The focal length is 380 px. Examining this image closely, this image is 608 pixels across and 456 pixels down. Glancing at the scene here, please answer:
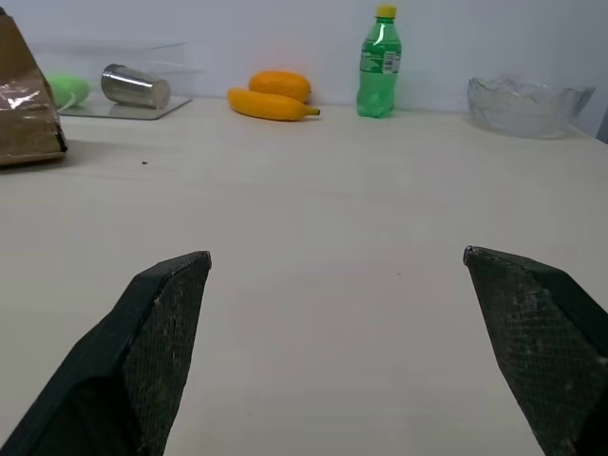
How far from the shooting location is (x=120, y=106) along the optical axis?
0.597 meters

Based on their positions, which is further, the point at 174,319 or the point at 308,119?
the point at 308,119

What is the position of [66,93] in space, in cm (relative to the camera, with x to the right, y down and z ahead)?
(-34.9, -20.5, 55.9)

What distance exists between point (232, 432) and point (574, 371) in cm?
8.9

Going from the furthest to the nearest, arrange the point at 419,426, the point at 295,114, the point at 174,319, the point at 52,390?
the point at 295,114 > the point at 419,426 > the point at 174,319 > the point at 52,390

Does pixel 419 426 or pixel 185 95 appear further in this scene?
pixel 185 95

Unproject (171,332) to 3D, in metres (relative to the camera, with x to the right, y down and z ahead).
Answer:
(-0.026, 0.021, 0.076)

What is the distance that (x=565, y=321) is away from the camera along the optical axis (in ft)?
0.214

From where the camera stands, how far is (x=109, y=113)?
560mm

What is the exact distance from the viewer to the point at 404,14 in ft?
1.991

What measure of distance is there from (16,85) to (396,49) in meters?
0.483

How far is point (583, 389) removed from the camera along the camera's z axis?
0.062 meters

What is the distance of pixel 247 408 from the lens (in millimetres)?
124

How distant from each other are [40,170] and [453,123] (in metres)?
0.568

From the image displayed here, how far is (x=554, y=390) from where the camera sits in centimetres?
6.8

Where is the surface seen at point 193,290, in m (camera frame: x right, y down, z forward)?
(-0.025, 0.015, 0.091)

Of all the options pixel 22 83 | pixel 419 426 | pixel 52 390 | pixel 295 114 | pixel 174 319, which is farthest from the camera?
pixel 295 114

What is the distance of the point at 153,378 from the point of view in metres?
0.067

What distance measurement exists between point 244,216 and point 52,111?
22.7 centimetres

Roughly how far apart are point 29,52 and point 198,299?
1.260 feet

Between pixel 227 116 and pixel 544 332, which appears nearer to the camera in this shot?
pixel 544 332

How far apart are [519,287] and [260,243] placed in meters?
0.193

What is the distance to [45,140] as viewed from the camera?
35.3 cm
